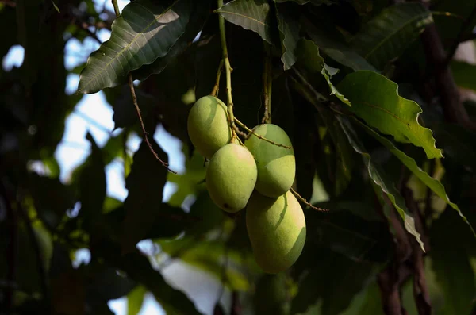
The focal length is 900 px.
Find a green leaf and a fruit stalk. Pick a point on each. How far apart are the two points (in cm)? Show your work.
Green leaf: pixel (381, 180), depth ≈ 109.7 cm
Fruit stalk: pixel (267, 85), depth ≈ 107.5 cm
Offset across the image ≈ 18.0 cm
Depth offset = 109.7 - 107.5 = 2.2 cm
Total distance = √(offset across the image² + depth offset²) = √(18.0² + 2.2²) = 18.1 cm
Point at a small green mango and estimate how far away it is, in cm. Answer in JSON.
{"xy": [275, 231], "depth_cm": 97.1}
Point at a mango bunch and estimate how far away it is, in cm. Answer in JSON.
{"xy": [252, 182], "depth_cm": 95.0}
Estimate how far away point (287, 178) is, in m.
0.969
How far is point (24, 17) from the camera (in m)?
1.297
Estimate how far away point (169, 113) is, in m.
1.426
